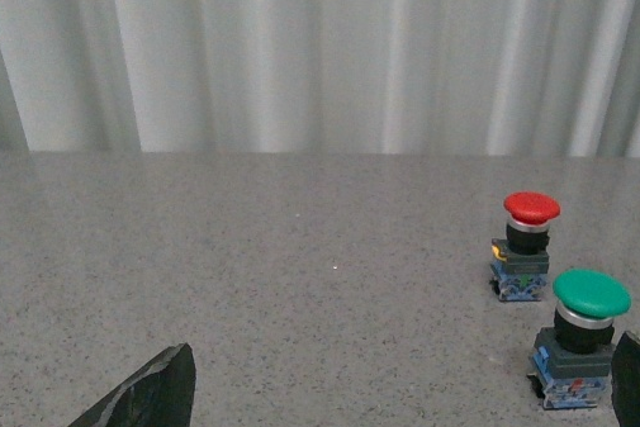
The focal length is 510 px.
What is the fingertip distance to the green-capped button at x=583, y=337? Use a full sentence.
Answer:
The distance from the fingertips to the green-capped button at x=583, y=337 is 202 millimeters.
